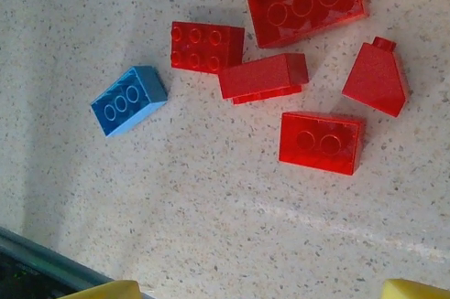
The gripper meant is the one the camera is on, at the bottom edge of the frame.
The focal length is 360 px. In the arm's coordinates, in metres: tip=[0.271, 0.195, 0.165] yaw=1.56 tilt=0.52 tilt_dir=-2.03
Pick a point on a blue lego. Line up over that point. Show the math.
Blue lego: at (137, 94)
Where the gripper would land: (372, 166)
Offset right in the image ≈ -0.171 m
Offset up in the image ≈ 0.045 m
Image right, in the arm's axes = (cos(yaw), sin(yaw)) = (cos(1.56), sin(1.56)) = (0.011, 1.000)
Image up, in the arm's axes = (-sin(yaw), cos(yaw)) = (-1.000, 0.011)
Move = offset right × image right + offset up × image up = -0.171 × (0.011, 1.000) + 0.045 × (-1.000, 0.011) = (-0.047, -0.171) m
Goal = tip + move = (0.271, 0.195) + (-0.047, -0.171) = (0.224, 0.024) m
Distance to move = √((-0.047)² + (-0.171)²) = 0.177 m
Lined up before moving (within 0.02 m)? 0.177 ≥ 0.02, so no
